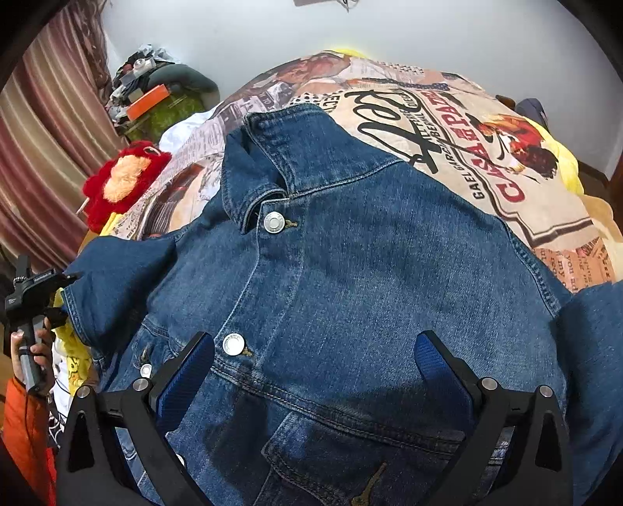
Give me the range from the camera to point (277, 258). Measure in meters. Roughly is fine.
0.18 m.
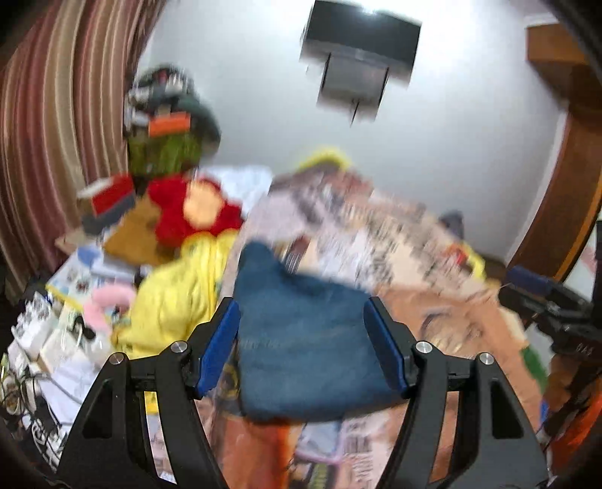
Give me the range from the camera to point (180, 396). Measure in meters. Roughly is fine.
0.05 m.
